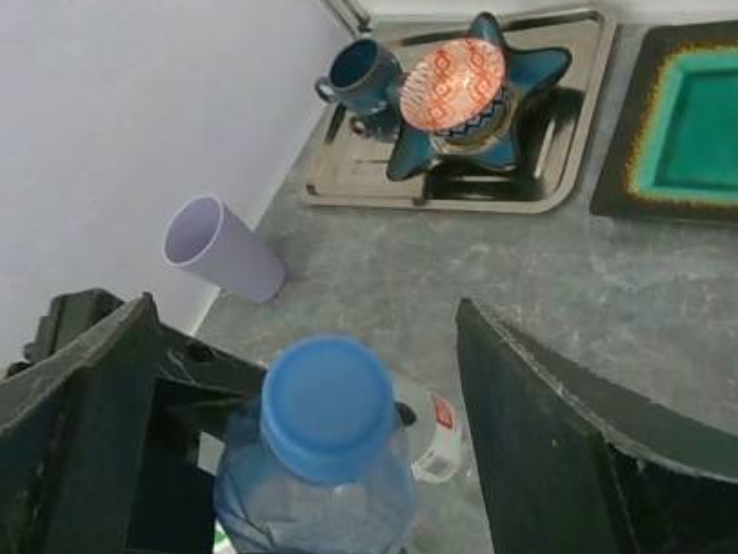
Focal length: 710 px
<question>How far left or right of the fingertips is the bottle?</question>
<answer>Right: 0.1 centimeters</answer>
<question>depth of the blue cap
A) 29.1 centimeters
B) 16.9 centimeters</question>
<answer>B)</answer>
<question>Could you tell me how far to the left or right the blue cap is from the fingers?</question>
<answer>Right: 0.5 centimeters</answer>
